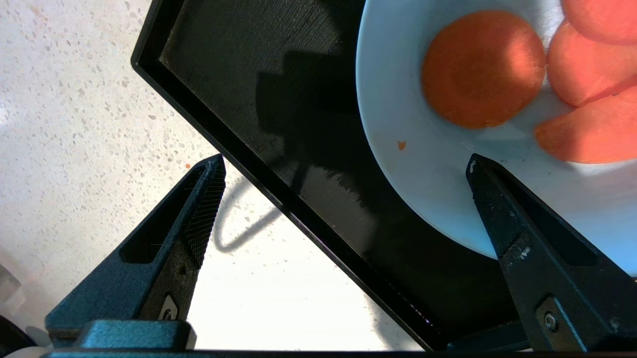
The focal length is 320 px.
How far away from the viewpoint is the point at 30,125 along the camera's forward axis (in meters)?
0.262

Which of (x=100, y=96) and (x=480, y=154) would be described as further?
(x=100, y=96)

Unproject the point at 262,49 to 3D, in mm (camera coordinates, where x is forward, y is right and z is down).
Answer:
(156, -27, -65)

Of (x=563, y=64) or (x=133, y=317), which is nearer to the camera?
(x=133, y=317)

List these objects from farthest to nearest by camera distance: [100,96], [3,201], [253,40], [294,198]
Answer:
1. [3,201]
2. [100,96]
3. [294,198]
4. [253,40]

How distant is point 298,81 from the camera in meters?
0.156

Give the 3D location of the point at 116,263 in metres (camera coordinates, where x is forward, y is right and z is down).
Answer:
(0.074, -0.047, 0.018)

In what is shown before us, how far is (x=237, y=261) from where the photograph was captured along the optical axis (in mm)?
254

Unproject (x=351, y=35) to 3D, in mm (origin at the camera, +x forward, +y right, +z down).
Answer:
(139, 14, -64)

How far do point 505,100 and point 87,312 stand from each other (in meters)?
0.131

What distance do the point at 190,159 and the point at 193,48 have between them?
0.076m

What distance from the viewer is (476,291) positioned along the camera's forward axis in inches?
6.96

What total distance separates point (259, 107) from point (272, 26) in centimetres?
4.0

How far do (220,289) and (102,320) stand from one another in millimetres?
233

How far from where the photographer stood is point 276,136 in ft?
0.573

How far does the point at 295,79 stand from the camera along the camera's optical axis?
156mm

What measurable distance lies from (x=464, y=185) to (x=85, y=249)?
367 millimetres

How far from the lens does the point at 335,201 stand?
0.596 feet

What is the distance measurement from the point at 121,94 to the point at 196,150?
0.063 metres

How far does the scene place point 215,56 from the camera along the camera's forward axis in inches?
6.52

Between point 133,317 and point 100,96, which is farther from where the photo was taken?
point 100,96

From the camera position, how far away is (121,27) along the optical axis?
0.615 ft

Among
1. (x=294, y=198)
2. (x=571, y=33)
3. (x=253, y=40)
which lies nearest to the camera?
(x=571, y=33)
